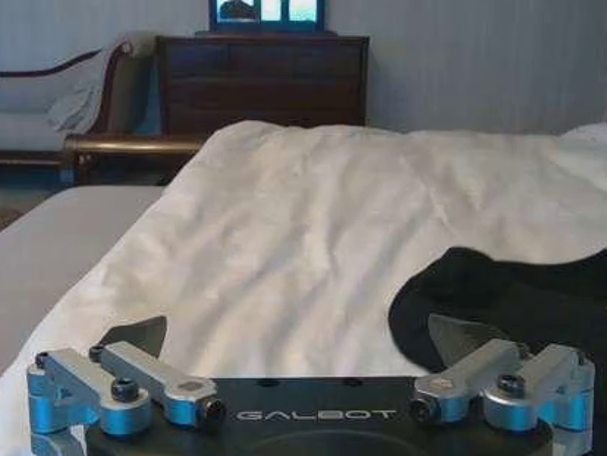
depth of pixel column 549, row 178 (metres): 1.2
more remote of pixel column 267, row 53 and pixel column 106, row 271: pixel column 267, row 53
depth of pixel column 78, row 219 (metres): 1.4
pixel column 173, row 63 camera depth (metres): 3.1
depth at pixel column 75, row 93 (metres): 3.0
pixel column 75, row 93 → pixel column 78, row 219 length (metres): 1.9
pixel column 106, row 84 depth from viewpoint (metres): 2.9
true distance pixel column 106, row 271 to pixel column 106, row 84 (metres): 2.5
